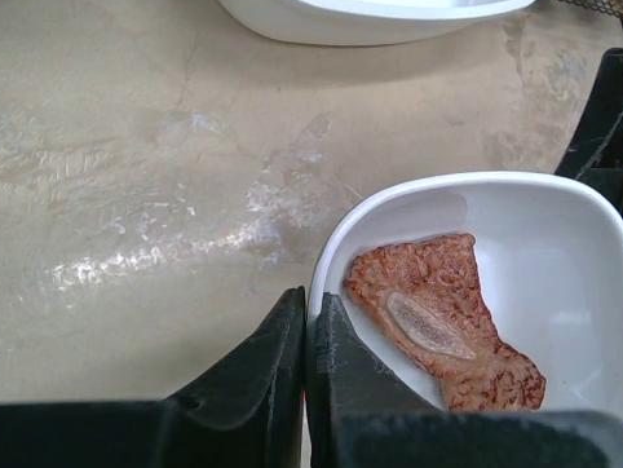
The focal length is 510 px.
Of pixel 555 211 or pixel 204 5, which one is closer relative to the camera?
pixel 555 211

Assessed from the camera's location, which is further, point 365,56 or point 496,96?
point 496,96

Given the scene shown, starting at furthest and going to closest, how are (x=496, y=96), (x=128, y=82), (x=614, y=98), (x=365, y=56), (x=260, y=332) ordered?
1. (x=496, y=96)
2. (x=365, y=56)
3. (x=128, y=82)
4. (x=614, y=98)
5. (x=260, y=332)

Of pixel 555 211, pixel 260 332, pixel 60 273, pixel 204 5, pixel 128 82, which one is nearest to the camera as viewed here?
pixel 260 332

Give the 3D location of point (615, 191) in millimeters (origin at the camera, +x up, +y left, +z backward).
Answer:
(17, -126, -200)

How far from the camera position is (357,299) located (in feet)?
0.52

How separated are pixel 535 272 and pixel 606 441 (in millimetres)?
140

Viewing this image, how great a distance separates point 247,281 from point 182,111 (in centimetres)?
11.0

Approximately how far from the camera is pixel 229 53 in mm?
329

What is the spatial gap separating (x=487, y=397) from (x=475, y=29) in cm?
38.2

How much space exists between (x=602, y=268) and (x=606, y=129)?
0.07 m

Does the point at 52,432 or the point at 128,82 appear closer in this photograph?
the point at 52,432

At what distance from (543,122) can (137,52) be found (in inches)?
14.08

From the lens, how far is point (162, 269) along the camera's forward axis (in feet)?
0.93

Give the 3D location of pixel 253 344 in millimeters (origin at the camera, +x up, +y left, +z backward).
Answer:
(-22, 11, -102)

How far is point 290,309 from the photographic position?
0.12 m

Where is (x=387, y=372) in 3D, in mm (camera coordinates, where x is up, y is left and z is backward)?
(-24, -13, -86)

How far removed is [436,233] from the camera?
0.16 m

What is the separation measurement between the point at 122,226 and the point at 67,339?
63 millimetres

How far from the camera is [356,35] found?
331mm

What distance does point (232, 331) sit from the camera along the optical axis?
0.962ft

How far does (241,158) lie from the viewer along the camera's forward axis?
0.32 metres

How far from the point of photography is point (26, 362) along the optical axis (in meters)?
0.25
